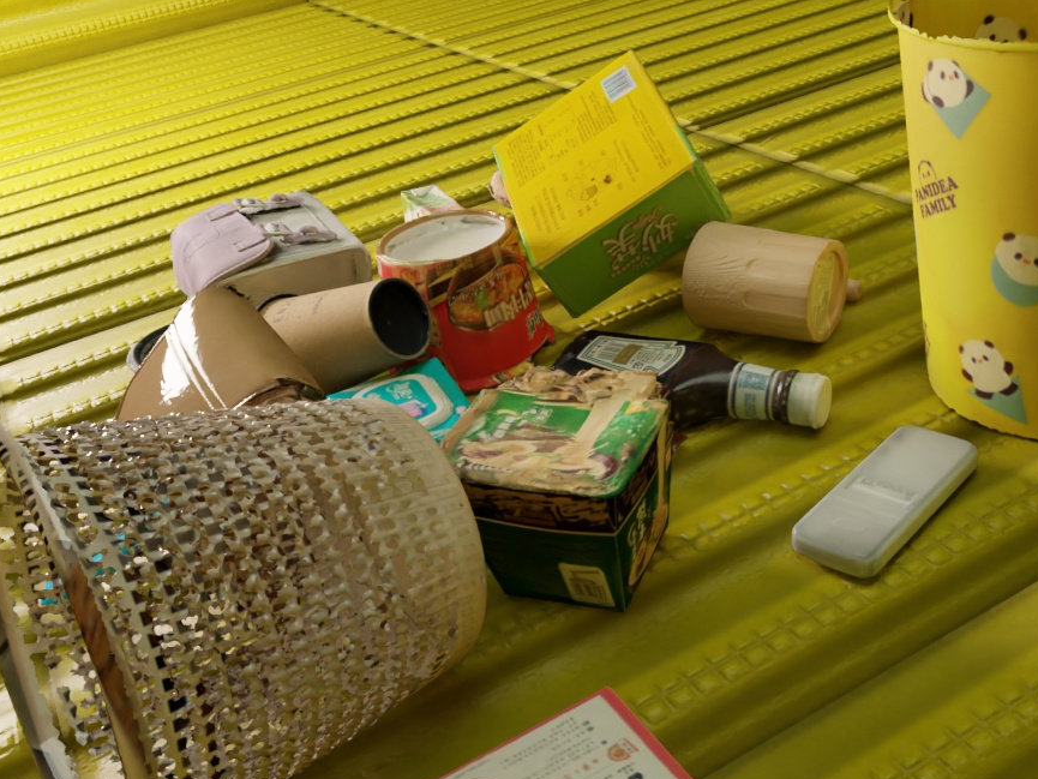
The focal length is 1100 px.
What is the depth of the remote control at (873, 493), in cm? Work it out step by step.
Edges: (820, 565), (950, 435)
True span across the view ≈ 10.8 cm
Span in the image = sqrt((950 - 820)^2 + (565 - 435)^2) = 184 px
Distance = focal length * true span / span in the image = 1100 * 10.8 / 184 = 64.6 cm
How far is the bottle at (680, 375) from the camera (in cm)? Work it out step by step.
Edges: (552, 366), (831, 398)
True span across the view ≈ 19.7 cm
Span in the image = sqrt((831 - 552)^2 + (398 - 366)^2) = 281 px
Distance = focal length * true span / span in the image = 1100 * 19.7 / 281 = 77.1 cm
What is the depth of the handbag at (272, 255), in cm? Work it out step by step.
Edges: (176, 282), (361, 241)
True span across the view ≈ 16.6 cm
Span in the image = sqrt((361 - 176)^2 + (282 - 241)^2) = 189 px
Distance = focal length * true span / span in the image = 1100 * 16.6 / 189 = 96.6 cm
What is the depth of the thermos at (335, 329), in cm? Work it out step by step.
Edges: (280, 338), (429, 311)
True span across the view ≈ 11.4 cm
Span in the image = sqrt((429 - 280)^2 + (338 - 311)^2) = 151 px
Distance = focal length * true span / span in the image = 1100 * 11.4 / 151 = 83.0 cm
